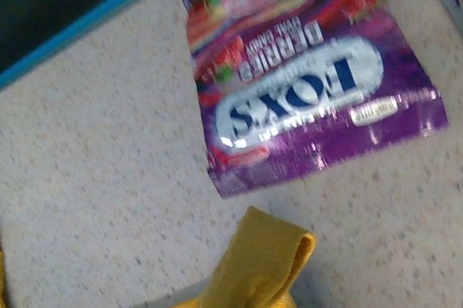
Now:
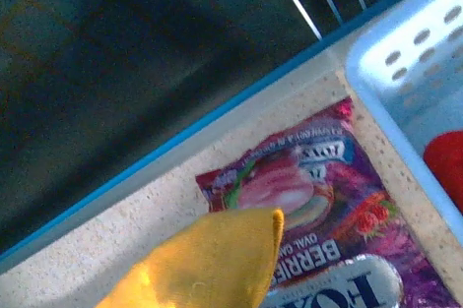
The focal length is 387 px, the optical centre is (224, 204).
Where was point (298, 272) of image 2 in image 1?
[277, 61]
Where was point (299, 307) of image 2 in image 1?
[274, 97]
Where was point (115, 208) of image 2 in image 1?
[87, 40]
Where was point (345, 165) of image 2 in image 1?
out of view
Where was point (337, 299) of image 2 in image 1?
[313, 84]
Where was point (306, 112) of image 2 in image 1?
out of view
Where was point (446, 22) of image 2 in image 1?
out of view
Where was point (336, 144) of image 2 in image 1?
out of view
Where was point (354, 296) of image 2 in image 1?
[331, 80]
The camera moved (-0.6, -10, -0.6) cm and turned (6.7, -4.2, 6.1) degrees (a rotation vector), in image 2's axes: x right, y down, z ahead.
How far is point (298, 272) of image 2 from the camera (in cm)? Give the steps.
Match in image 1: (277, 61)
Lens distortion: small
With the camera's turn undone = (277, 61) rotated by (-6.7, 4.2, -6.1) degrees = (291, 103)
Shift in y = 103 - 272 = -169 px
Pixels from centre = 103 - 204 = -101 px
Depth = (focal length * move down - pixels from centre * move ahead) / shift = (387 * (-10) - (-101) * (-0.6)) / (-169) = (-3870 - 60.6) / (-169) = -3930.6 / (-169) = 23.3 cm
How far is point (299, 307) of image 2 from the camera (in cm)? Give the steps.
Match in image 1: (274, 97)
Lens distortion: small
With the camera's turn undone = (274, 97) rotated by (-6.7, 4.2, -6.1) degrees = (292, 137)
Shift in y = 137 - 307 = -170 px
Pixels from centre = 137 - 204 = -67 px
Depth = (focal length * move down - pixels from centre * move ahead) / shift = (387 * (-10) - (-67) * (-0.6)) / (-170) = (-3870 - 40.2) / (-170) = -3910.2 / (-170) = 23.0 cm
